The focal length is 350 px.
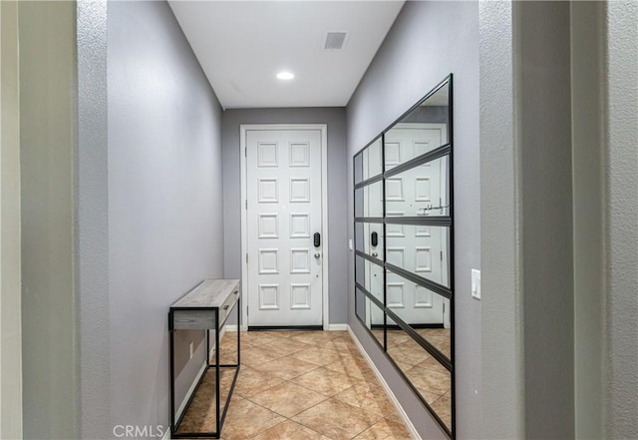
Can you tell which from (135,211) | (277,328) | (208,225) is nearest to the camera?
(135,211)

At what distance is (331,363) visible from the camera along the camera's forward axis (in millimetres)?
3254

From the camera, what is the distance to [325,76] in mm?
3322

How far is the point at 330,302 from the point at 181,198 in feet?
7.92

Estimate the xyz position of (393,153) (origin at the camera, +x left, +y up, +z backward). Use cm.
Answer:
(-49, 44, -235)

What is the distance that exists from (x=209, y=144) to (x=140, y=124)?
179 centimetres

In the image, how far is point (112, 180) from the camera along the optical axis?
143cm

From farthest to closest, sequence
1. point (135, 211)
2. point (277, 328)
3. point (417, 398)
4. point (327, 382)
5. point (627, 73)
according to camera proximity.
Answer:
1. point (277, 328)
2. point (327, 382)
3. point (417, 398)
4. point (135, 211)
5. point (627, 73)

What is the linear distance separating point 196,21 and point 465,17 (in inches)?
67.8

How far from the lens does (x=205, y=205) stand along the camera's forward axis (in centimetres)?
328

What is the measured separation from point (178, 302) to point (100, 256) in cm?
128

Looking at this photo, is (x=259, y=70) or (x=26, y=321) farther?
(x=259, y=70)

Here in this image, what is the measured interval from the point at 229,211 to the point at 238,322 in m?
1.66

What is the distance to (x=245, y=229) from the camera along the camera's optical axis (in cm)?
426

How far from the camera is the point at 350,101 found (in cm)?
396

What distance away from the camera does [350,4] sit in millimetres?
2180

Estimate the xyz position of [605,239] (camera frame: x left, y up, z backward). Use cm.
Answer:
(-70, -5, -86)

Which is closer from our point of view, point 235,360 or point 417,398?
point 417,398

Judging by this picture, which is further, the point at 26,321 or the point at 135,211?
the point at 135,211

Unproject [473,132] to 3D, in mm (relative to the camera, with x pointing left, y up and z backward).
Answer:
(-616, 351, -1417)

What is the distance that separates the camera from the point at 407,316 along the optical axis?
2.10 m

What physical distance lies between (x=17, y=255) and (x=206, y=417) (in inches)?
71.9

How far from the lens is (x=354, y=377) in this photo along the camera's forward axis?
295 centimetres
